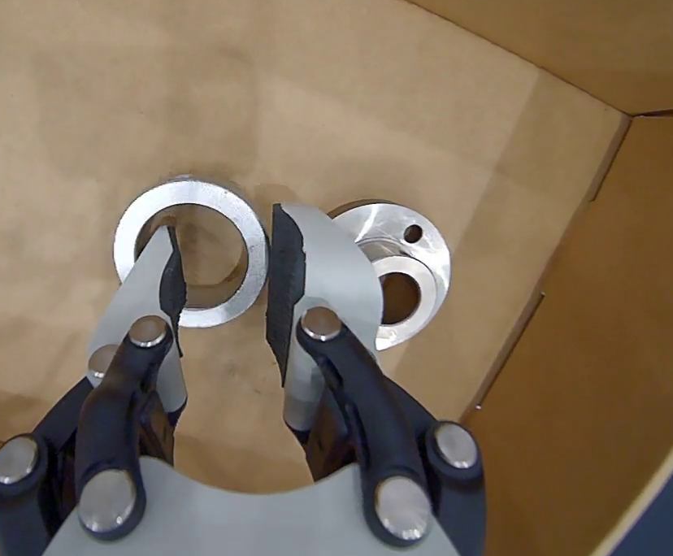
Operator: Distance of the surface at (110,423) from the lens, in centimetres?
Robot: 6.4 centimetres
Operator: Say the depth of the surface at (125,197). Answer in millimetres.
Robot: 120 millimetres
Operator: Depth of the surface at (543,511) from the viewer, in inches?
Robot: 5.8 inches
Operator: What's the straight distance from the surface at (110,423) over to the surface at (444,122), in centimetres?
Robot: 13.2 centimetres
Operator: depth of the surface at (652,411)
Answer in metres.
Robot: 0.126 metres
